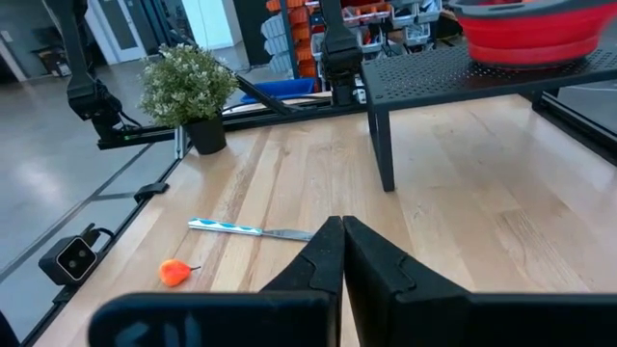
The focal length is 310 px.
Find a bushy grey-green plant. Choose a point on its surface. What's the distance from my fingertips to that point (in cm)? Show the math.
Where the fingertips would meet: pixel (340, 228), depth ≈ 10.9 cm
Bushy grey-green plant: pixel (189, 83), depth ≈ 55.3 cm
Forward = object depth - fingertip depth = 55.3 - 10.9 = 44.4 cm
Right of the fingertips ≈ -22.6 cm
Down from the fingertips ≈ -18.3 cm
Total distance = √(forward² + right² + down²) = √(44.4² + (-22.6)² + (-18.3)²) = 53.1 cm
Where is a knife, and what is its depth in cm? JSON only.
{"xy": [198, 223], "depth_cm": 45.1}
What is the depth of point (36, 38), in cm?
476.2
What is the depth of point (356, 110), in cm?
71.2
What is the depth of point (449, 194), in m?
0.422
